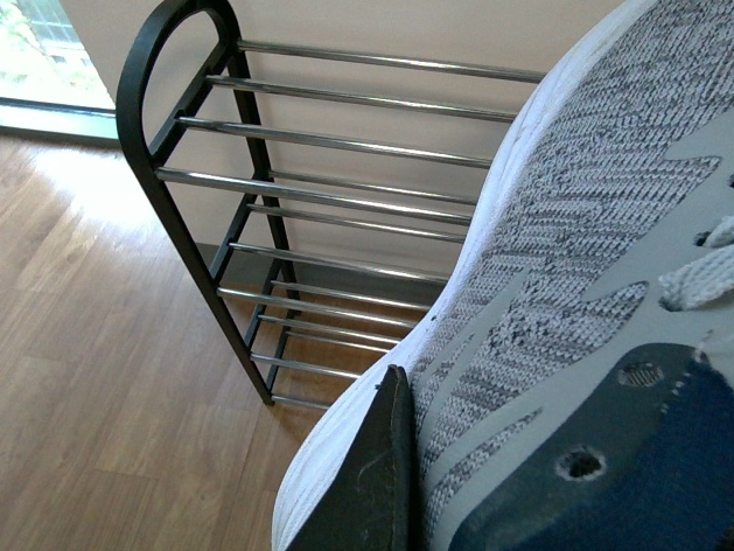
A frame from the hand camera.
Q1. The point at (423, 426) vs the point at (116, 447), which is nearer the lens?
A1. The point at (423, 426)

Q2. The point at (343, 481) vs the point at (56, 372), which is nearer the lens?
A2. The point at (343, 481)

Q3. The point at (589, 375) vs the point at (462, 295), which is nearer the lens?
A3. The point at (589, 375)

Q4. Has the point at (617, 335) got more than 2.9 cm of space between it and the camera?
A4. Yep

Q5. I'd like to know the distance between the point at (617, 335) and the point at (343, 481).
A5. 4.5 cm

